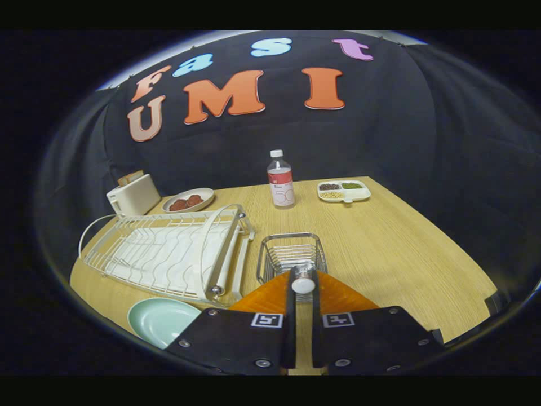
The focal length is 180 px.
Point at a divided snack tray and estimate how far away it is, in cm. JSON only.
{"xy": [351, 195], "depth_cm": 52.7}
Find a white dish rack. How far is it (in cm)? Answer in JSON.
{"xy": [164, 252], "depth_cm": 35.0}
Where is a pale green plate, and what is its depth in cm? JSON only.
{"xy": [166, 325], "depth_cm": 17.7}
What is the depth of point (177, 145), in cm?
62.3
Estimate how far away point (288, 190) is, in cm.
47.4
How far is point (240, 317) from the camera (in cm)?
7.3
